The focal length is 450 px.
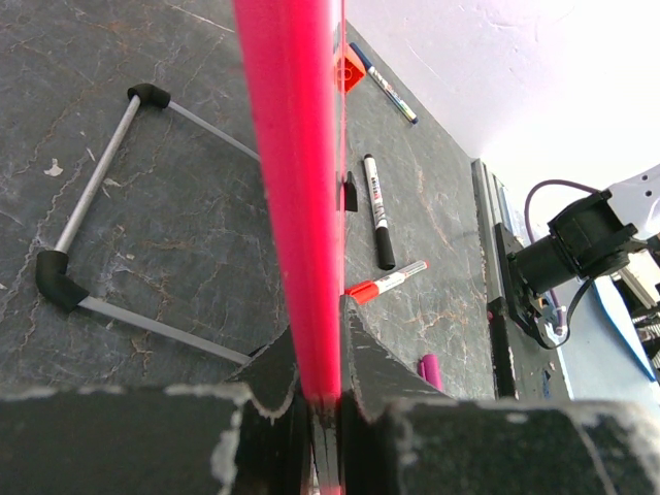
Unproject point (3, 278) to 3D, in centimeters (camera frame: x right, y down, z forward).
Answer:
(-12.2, 1.2, 16.6)

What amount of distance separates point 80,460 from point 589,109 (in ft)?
2.845

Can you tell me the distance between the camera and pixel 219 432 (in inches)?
1.29

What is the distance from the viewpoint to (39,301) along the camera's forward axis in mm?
171

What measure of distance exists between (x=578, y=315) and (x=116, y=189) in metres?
0.739

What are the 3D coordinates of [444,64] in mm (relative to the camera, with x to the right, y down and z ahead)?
(188, -300, 728)

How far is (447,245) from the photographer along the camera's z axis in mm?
494

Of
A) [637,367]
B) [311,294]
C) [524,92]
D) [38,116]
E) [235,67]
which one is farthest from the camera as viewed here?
[637,367]

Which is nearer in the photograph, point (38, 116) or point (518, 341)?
point (38, 116)

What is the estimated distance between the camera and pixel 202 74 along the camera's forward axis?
0.328 m

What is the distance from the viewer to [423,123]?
2.262 ft

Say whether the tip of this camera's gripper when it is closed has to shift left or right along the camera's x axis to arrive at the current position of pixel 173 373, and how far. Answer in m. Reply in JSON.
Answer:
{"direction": "left", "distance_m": 0.067}

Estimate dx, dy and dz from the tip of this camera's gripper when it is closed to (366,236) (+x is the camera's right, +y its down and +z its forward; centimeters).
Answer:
(3.2, -2.8, 22.6)

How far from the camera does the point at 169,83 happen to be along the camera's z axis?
0.297m

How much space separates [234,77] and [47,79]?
0.513ft

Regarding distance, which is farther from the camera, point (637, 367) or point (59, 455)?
point (637, 367)

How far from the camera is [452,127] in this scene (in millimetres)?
790

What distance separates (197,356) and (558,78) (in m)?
0.738

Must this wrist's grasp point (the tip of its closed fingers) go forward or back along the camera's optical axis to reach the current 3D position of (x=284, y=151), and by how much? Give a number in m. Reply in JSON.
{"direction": "back", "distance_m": 0.102}

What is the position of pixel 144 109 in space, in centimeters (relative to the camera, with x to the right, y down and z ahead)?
(-11.0, -8.2, 26.6)

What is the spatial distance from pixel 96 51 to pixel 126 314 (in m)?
0.169

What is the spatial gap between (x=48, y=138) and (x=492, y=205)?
62.8 centimetres

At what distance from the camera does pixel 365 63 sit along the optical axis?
0.618 m

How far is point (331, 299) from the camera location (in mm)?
62

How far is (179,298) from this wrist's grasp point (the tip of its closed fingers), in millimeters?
98

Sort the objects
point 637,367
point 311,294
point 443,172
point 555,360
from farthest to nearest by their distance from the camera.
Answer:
point 637,367, point 443,172, point 555,360, point 311,294

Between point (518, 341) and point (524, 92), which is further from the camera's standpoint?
point (524, 92)
